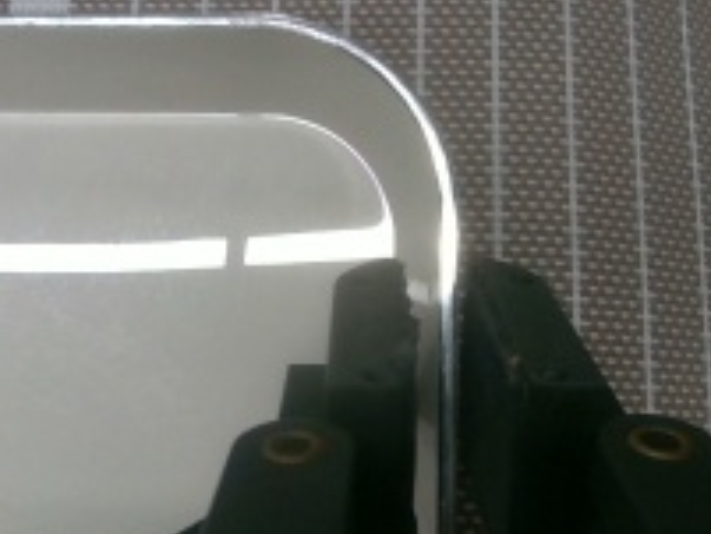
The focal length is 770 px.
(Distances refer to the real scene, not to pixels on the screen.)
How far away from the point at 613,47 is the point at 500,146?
0.029m

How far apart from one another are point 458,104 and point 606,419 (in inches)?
2.82

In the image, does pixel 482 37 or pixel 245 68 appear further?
pixel 482 37

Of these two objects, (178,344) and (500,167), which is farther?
(500,167)

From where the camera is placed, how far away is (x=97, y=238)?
0.362 ft

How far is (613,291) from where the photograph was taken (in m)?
0.125

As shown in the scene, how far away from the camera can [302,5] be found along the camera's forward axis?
0.446 feet

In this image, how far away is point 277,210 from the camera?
0.110 m

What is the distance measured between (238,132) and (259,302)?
0.027m

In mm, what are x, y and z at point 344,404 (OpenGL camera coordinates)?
(-1, -14, -76)

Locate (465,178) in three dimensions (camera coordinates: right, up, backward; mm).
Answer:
(18, 15, -127)

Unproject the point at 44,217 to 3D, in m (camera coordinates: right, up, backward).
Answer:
(-0.045, 0.007, -0.112)

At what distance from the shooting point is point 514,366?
7.7 cm

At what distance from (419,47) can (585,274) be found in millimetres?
48

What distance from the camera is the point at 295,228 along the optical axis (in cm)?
10.9

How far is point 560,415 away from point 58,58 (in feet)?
0.264

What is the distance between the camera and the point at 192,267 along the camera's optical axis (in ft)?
0.353

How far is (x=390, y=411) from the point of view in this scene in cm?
7.6

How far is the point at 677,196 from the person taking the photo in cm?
13.3

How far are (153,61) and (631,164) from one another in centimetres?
8.0
